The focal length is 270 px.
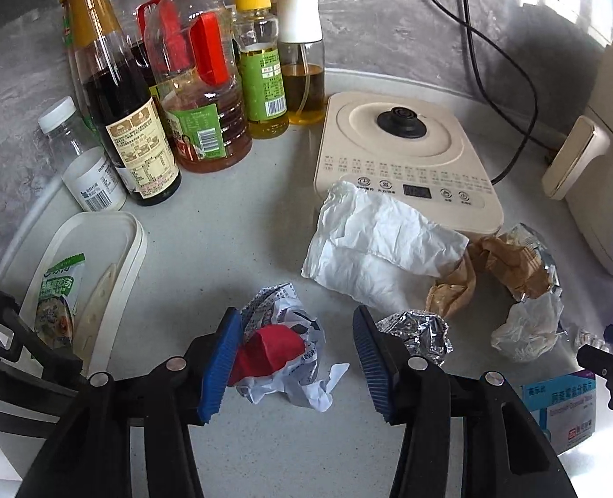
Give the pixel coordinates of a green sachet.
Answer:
(59, 296)

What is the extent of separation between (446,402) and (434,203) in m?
0.168

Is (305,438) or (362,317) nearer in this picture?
(362,317)

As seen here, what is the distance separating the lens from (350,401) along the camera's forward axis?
0.466ft

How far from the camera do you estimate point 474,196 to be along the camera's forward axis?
0.651ft

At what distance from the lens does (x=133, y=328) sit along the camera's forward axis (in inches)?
6.49

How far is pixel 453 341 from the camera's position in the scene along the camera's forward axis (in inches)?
6.27

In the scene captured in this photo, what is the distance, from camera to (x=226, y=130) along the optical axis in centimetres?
23.0

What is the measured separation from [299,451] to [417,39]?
42.0 cm

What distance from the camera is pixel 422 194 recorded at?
7.84 inches

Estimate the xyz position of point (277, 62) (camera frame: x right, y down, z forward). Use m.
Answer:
(-0.028, -0.190, 0.228)

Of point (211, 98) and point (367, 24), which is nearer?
point (211, 98)

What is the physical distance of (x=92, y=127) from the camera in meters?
0.171

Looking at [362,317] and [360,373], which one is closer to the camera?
[362,317]

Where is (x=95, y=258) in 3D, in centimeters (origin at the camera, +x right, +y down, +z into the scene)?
(-18.0, 0.9, 18.1)

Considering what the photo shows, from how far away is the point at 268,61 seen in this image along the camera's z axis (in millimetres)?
220

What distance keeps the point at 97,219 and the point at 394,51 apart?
15.37 inches

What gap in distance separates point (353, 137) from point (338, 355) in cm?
19.4
